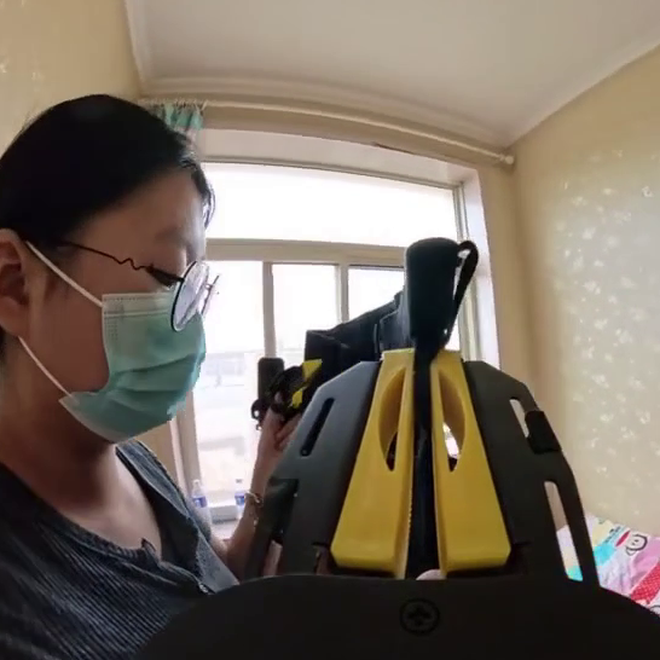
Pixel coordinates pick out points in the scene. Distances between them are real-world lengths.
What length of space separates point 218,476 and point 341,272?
136.4 cm

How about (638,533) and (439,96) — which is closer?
(638,533)

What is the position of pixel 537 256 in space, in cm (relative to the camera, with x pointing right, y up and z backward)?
(132.3, 50.8, -189.3)

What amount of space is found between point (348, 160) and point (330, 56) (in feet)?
2.205

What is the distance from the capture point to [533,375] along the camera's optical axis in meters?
1.918

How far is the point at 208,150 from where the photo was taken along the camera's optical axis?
6.351ft

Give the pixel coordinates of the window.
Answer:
(322, 295)

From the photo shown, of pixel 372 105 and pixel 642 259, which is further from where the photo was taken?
pixel 372 105

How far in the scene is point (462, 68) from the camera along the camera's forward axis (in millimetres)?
1537

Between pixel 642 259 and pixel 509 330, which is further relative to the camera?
pixel 509 330

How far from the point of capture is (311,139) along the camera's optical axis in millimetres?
1878

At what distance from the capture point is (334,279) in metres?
2.027

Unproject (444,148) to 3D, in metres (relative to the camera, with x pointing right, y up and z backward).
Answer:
(0.696, 1.228, -1.989)

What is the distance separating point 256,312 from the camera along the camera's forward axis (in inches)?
75.16

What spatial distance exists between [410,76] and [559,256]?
1.432 m

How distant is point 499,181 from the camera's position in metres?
2.064

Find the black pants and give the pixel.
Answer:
(430, 277)

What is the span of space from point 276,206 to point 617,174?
198.4 cm

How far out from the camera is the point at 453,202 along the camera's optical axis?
2.259 m
